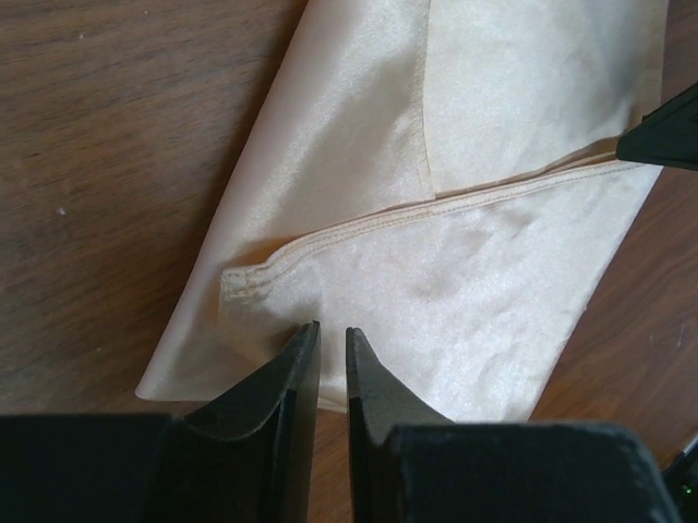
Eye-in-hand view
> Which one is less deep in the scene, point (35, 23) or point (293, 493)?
point (293, 493)
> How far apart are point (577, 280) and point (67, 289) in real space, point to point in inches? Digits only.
11.2
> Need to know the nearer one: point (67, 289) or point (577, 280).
point (67, 289)
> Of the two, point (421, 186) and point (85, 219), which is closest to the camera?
point (85, 219)
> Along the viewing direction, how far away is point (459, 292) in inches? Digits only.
9.0
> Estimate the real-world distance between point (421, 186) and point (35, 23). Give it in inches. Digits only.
5.9
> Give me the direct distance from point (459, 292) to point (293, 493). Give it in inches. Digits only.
6.2
